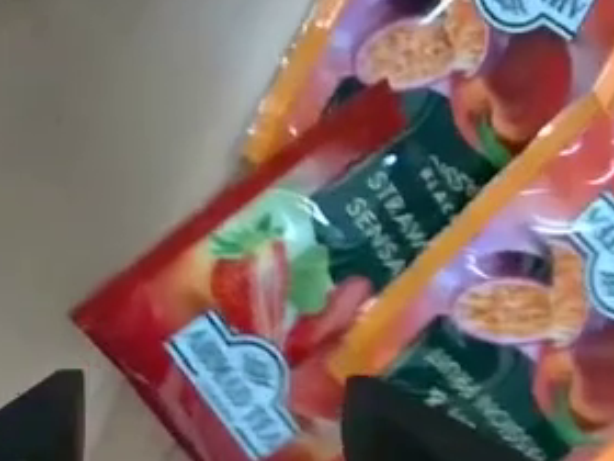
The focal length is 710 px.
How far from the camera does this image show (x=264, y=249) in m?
0.142

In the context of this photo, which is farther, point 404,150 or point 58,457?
point 404,150

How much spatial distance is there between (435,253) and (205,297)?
48 millimetres

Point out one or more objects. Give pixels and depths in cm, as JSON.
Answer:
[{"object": "red strawberry sachet", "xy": [259, 336], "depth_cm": 14.3}]

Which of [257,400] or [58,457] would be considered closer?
[58,457]

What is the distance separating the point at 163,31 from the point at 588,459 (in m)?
0.127

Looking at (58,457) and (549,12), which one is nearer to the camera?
(58,457)

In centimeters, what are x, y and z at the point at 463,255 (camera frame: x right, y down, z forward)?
(3.1, 0.5, 15.3)

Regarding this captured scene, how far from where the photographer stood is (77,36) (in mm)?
134

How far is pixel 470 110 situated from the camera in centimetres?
15.5

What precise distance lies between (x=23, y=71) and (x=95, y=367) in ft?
0.196

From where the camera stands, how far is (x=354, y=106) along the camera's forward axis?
148 mm

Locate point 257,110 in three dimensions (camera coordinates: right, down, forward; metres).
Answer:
(-0.010, -0.024, 0.146)

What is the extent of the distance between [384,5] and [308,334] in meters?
0.067

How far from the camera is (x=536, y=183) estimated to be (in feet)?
0.514

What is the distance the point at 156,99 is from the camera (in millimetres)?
139

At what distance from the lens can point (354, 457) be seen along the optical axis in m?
0.104

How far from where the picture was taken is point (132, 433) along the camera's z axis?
14.0 cm
